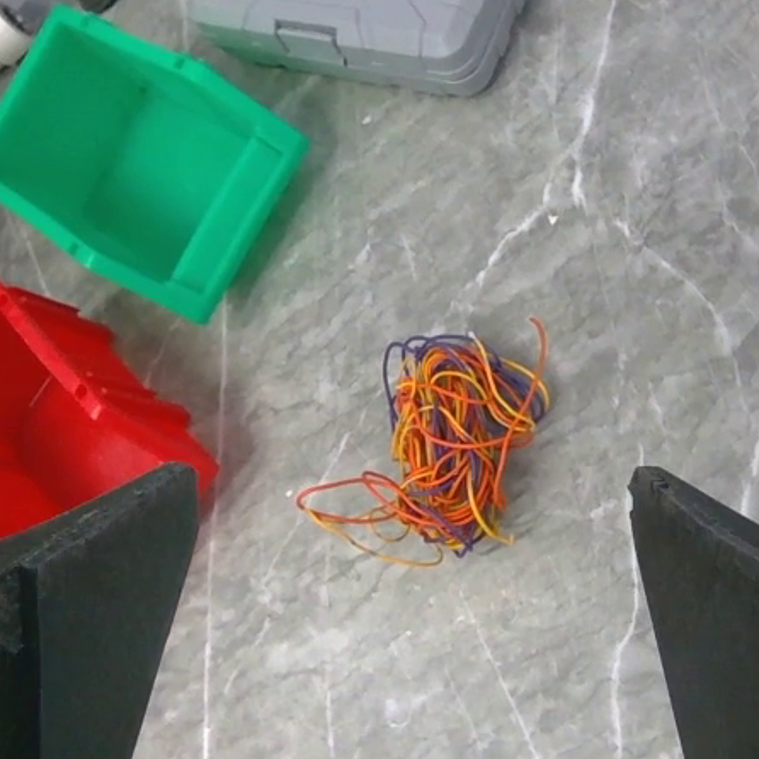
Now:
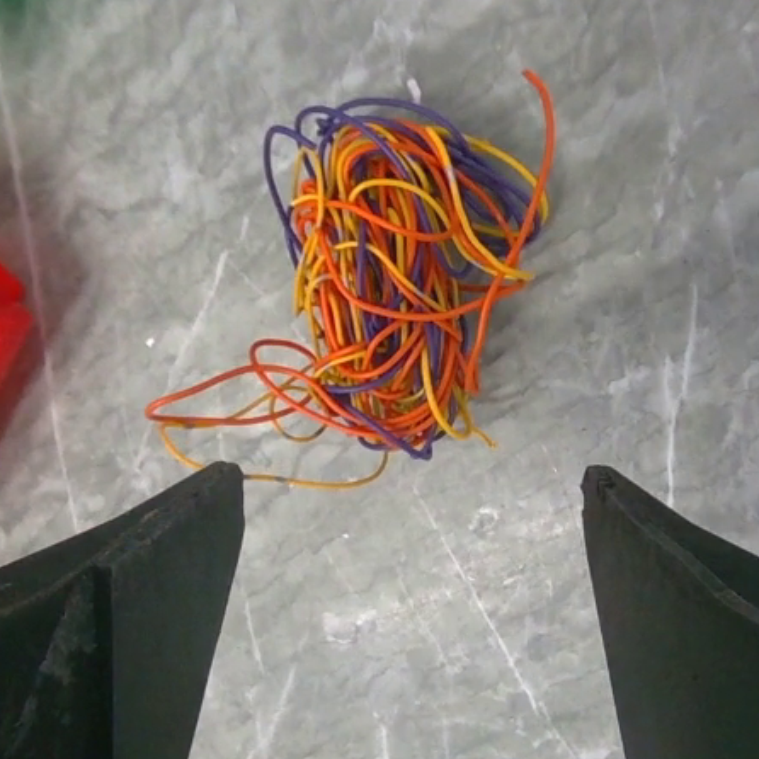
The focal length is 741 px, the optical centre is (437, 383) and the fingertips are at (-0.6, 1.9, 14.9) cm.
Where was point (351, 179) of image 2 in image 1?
[432, 371]
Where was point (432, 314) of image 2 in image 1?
[474, 444]
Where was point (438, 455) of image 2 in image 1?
[478, 560]
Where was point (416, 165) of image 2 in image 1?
[468, 367]
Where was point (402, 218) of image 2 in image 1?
[459, 392]
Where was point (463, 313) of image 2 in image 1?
[493, 445]
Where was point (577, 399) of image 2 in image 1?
[570, 522]
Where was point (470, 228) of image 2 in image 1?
[499, 401]
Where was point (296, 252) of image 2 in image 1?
[395, 424]
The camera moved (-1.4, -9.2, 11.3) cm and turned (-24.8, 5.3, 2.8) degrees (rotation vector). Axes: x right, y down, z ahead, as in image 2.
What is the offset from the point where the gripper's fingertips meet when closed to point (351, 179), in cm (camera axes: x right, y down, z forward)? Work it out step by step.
Match in image 1: (432, 371)
Lens distortion: small
With the camera's turn undone = (432, 371) rotated by (24.8, -5.3, -2.8) degrees = (349, 27)
Shift in y = 27 − 179 = -152 px
Pixels from centre = 27 − 383 = -356 px
Depth = (focal length × move down − pixels from centre × move ahead) / shift = (741 × (-9.2) − (-356) × 11.3) / (-152) = (-6817.2 − (-4022.8)) / (-152) = -2794.4 / (-152) = 18.4 cm
Right of the camera = (x − centre x) × depth / focal length = (351 − 437) × 18.4 / 741 = -2.1 cm
Down from the camera = (y − centre y) × depth / focal length = (179 − 383) × 18.4 / 741 = -5.1 cm
From the fingertips = (right, down, depth) − fingertips = (-2.1, -5.1, 18.4) − (-0.6, 1.9, 14.9) = (-1.5, -7.0, 3.5) cm
Would closing now pinch that exact spot? no
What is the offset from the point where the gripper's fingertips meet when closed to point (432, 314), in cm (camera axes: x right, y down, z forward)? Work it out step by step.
Match in image 1: (474, 444)
Lens distortion: small
With the camera's turn undone = (474, 444) rotated by (24.8, -5.3, -2.8) degrees = (399, 112)
Shift in y = 112 − 314 = -202 px
Pixels from centre = 112 − 383 = -271 px
Depth = (focal length × move down − pixels from centre × move ahead) / shift = (741 × (-9.2) − (-271) × 11.3) / (-202) = (-6817.2 − (-3062.3)) / (-202) = -3754.9 / (-202) = 18.6 cm
Right of the camera = (x − centre x) × depth / focal length = (432 − 437) × 18.6 / 741 = -0.1 cm
Down from the camera = (y − centre y) × depth / focal length = (314 − 383) × 18.6 / 741 = -1.7 cm
From the fingertips = (right, down, depth) − fingertips = (-0.1, -1.7, 18.6) − (-0.6, 1.9, 14.9) = (0.5, -3.6, 3.7) cm
Would closing now pinch that exact spot? no
